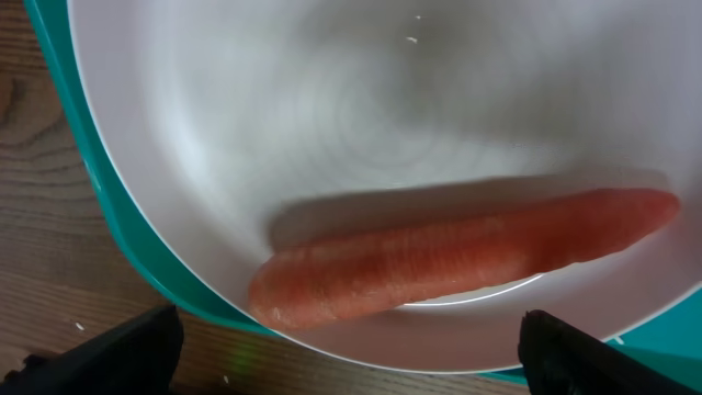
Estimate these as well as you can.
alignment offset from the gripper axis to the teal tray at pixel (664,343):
right by 113 millimeters, down by 30 millimeters
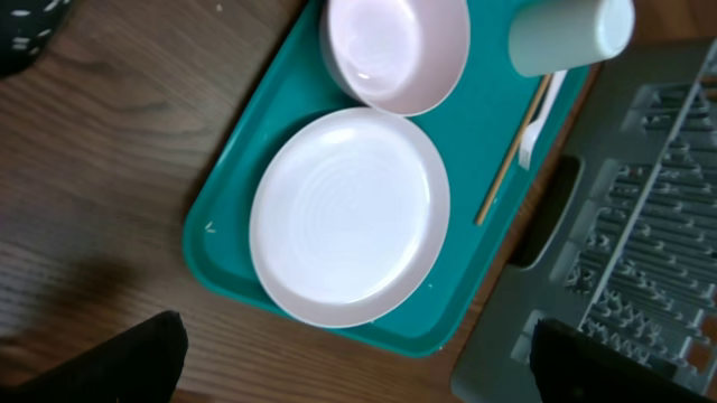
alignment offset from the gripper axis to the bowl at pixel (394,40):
right by 29 millimeters, up by 61 millimeters
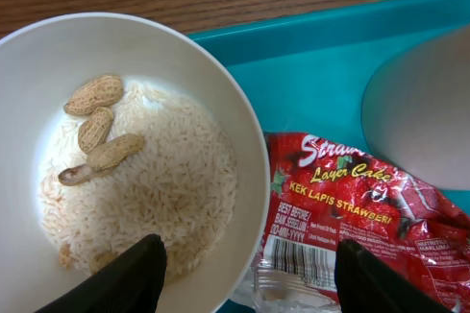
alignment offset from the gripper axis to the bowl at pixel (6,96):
left by 94 millimeters, up by 35 millimeters
